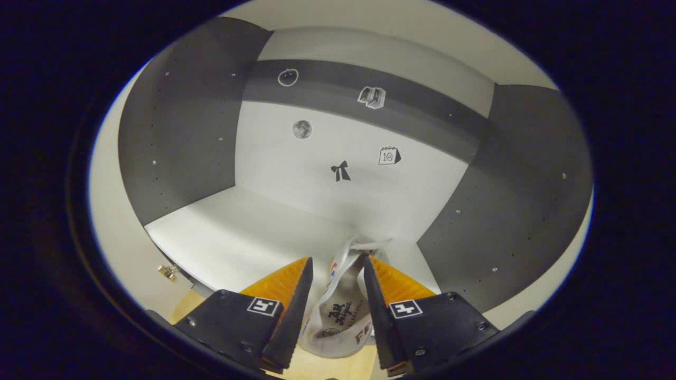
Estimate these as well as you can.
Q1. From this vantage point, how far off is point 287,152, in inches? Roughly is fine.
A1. Approximately 12 in

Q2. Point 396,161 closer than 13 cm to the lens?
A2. No

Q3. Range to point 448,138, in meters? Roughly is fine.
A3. Approximately 0.24 m

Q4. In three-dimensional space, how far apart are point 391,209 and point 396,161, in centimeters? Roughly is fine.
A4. Approximately 12 cm

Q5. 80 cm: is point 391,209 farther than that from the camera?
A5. No

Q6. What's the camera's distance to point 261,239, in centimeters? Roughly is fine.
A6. Approximately 24 cm

